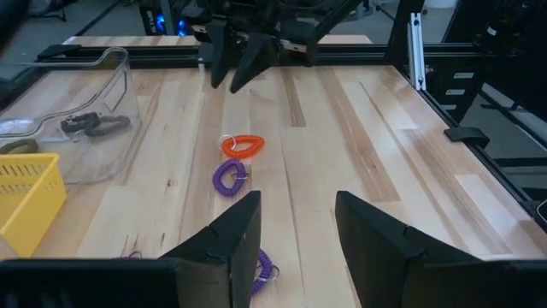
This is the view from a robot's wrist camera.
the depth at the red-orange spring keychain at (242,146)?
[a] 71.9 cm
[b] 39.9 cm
b

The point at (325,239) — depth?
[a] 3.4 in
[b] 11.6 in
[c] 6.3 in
b

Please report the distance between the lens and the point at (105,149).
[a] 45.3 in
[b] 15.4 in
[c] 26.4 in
b

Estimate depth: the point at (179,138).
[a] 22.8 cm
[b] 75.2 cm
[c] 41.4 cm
c

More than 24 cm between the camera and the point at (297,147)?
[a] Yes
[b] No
a

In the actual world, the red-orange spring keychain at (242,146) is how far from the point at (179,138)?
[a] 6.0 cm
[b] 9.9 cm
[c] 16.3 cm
b

